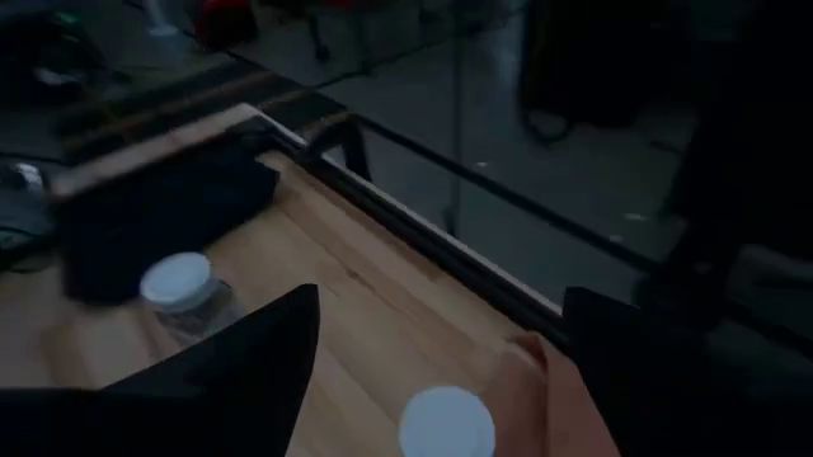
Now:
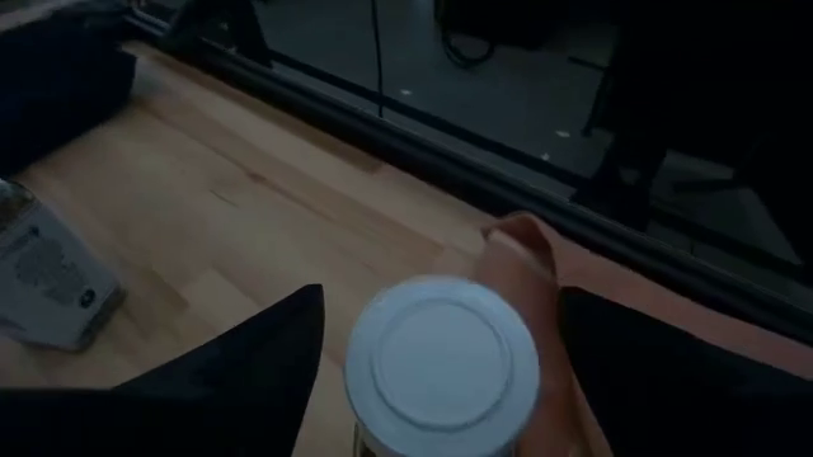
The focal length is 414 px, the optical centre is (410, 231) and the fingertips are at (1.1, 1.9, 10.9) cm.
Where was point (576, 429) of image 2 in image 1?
out of view
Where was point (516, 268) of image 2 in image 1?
[520, 373]
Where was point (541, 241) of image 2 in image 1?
[542, 356]
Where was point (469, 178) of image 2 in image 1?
[504, 295]
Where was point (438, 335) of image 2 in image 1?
[447, 418]
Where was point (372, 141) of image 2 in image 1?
[436, 256]
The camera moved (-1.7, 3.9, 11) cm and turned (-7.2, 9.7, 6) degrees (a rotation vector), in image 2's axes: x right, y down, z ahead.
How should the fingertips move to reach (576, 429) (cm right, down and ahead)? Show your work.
Match in image 1: out of view, so can't triangulate
Depth by eye ≈ 16.7 cm
Right of the camera ≈ 6.8 cm
Down from the camera ≈ 8.1 cm
Offset = (right, down, depth) - fingertips = (6.8, 8.1, 16.7) - (1.1, 1.9, 10.9) = (5.7, 6.2, 5.8) cm
Is that point where the fingertips would close? no
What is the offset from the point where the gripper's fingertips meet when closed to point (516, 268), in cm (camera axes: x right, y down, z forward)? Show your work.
Match in image 1: (520, 373)
Lens distortion: small
Without the rotation = (520, 373) rotated by (7.2, -9.7, -6) degrees = (456, 306)
Shift in x = 456 - 516 = -60 px
Pixels from centre = 456 - 410 = 46 px
Depth = (focal length * move right - pixels from centre * move ahead) / shift = (414 * (-1.7) - 46 * 11) / (-60) = (-703.8 - 506) / (-60) = -1209.8 / (-60) = 20.2 cm
Right of the camera = (x - centre x) * depth / focal length = (516 - 410) * 20.2 / 414 = 5.2 cm
Down from the camera = (y - centre y) * depth / focal length = (268 - 231) * 20.2 / 414 = 1.8 cm
Offset = (right, down, depth) - fingertips = (5.2, 1.8, 20.2) - (1.1, 1.9, 10.9) = (4.1, -0.1, 9.3) cm
Is that point where the fingertips would close? no
